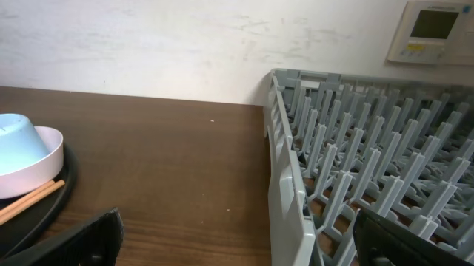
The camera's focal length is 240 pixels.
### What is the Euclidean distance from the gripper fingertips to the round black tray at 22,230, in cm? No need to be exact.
31 centimetres.

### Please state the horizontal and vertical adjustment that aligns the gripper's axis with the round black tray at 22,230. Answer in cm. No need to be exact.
Left 24 centimetres, then down 14 centimetres.

